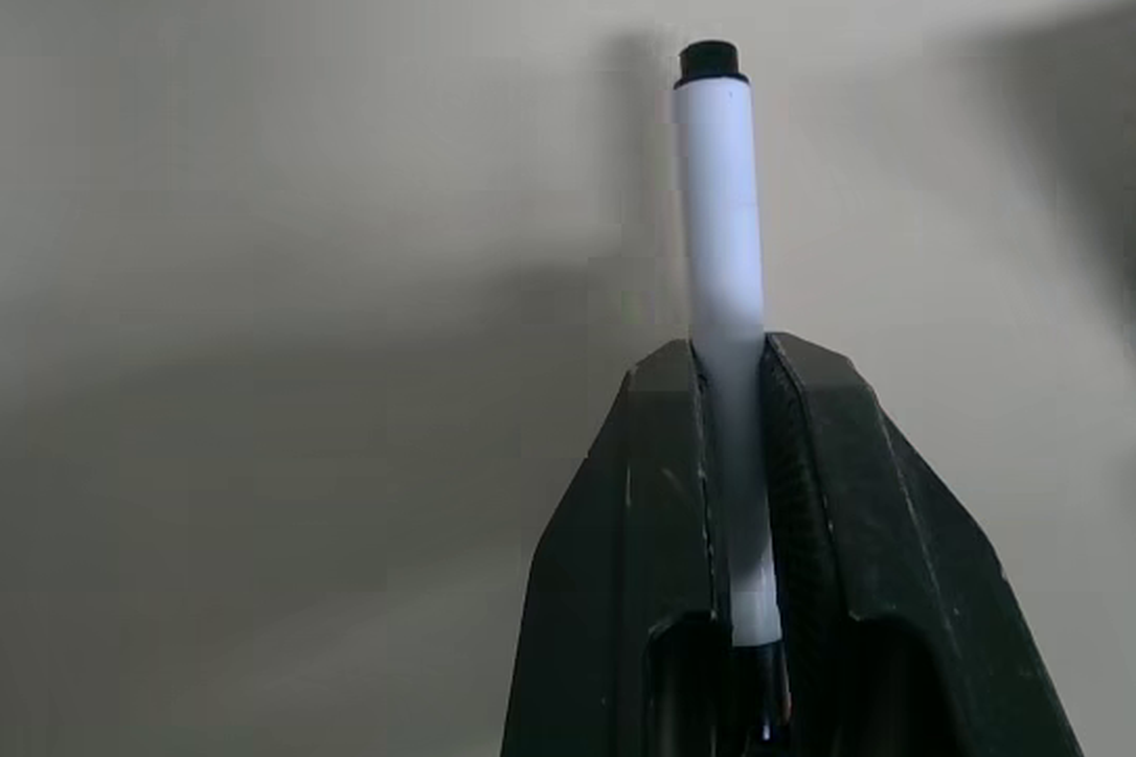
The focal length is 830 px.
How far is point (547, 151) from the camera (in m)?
0.12
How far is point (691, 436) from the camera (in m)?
0.07
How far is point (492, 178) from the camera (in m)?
0.12
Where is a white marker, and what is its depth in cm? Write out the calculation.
Position in the image: (712, 97)
Opposite edges: (707, 42), (754, 644)
Apparent size = sqrt((754 - 707)^2 + (644 - 42)^2) = 604 px
Actual size ≈ 6.8 cm
Distance from the camera = focal length * actual size / apparent size = 830 * 6.8 / 604 = 9.3 cm
